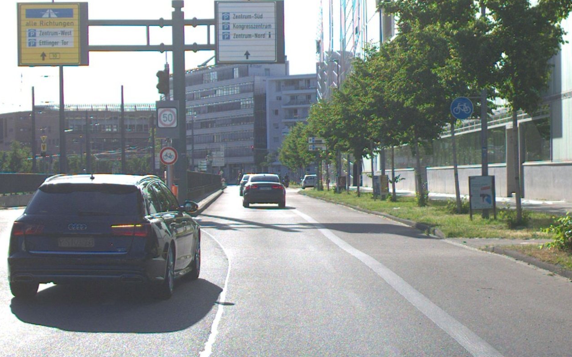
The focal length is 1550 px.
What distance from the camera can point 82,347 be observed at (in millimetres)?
13635

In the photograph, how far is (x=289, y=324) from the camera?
51.5ft

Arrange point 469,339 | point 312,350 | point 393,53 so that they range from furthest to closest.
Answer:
point 393,53 → point 469,339 → point 312,350

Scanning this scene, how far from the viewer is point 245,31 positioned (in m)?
56.5

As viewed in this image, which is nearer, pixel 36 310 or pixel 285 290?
pixel 36 310

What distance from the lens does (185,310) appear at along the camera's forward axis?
686 inches

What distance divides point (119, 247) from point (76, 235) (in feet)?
1.60

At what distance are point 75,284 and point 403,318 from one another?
3.49 meters

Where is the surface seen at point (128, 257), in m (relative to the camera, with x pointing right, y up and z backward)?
(-1.67, -0.83, -16.53)

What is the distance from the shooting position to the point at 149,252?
1662 centimetres

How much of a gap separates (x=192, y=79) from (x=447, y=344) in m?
37.0

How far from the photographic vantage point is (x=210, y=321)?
52.8 ft

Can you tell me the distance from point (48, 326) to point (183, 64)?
3613 cm

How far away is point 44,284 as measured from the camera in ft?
54.3

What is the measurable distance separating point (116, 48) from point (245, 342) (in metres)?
43.5

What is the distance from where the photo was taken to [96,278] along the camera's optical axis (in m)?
16.5

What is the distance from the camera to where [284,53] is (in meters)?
56.5

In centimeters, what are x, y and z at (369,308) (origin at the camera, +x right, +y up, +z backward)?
(95, -146, -1756)

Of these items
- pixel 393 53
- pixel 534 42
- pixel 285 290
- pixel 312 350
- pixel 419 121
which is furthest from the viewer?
pixel 393 53

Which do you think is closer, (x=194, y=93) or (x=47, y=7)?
(x=194, y=93)

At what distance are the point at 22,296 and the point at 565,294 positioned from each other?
6.87 meters

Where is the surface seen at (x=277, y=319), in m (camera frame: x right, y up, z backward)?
(-0.08, -1.46, -16.25)

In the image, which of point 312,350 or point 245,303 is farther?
point 245,303
